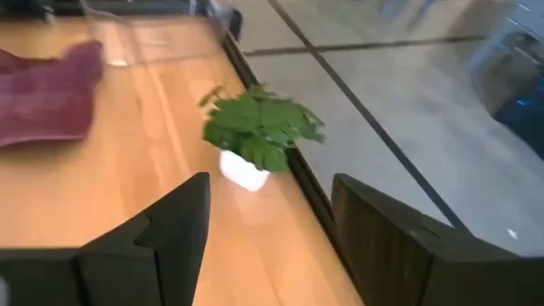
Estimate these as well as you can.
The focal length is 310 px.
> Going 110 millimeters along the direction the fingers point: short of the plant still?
Yep
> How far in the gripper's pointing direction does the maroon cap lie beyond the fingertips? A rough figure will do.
~312 millimeters
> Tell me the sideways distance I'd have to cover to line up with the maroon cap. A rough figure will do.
289 millimeters left
